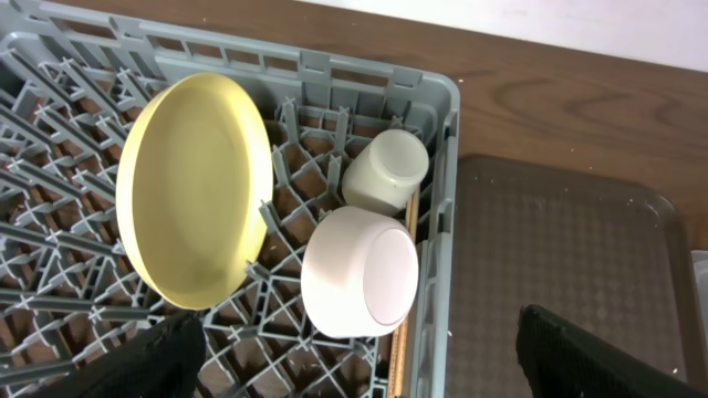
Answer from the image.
### Is the small white cup to your left, gripper-wise? Yes or no?
No

### Is the yellow plate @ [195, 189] within a radius of 60 cm around the gripper fingertips? Yes or no?
Yes

### Distance between end-effector fingertips and the white bowl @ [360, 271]?
Roughly 17.7 cm

